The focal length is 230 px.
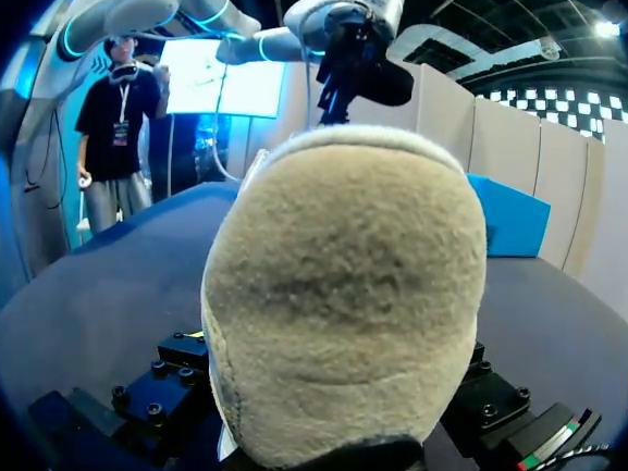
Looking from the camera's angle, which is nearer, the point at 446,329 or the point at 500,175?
the point at 446,329

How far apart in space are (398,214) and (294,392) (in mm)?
43

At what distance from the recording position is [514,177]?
145.1cm

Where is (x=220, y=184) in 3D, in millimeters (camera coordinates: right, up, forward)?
(-344, 188, 778)

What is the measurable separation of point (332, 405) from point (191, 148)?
225.5 centimetres

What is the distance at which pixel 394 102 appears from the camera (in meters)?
0.23

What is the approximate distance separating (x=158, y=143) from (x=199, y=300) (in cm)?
223.0

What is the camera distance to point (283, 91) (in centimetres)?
163.3

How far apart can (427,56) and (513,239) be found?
18.396ft

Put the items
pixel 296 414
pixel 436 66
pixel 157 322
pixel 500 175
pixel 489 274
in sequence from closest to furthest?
pixel 296 414 < pixel 157 322 < pixel 489 274 < pixel 500 175 < pixel 436 66

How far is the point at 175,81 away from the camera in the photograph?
3.884 ft

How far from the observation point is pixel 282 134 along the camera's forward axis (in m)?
1.78

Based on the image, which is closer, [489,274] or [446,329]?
[446,329]

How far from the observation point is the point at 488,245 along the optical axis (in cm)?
33.8

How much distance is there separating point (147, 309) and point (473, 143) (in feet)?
8.39

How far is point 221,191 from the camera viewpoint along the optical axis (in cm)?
63.7

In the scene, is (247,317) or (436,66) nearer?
(247,317)

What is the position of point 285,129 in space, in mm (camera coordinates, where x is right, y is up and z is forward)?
(-241, 881, 1763)

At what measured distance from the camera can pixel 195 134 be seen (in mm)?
1763

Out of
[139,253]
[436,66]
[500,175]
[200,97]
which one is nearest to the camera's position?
[139,253]

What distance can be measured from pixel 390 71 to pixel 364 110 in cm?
168.6

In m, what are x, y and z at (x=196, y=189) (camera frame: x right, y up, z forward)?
(-0.372, 0.145, 0.648)

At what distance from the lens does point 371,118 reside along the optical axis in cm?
162.5
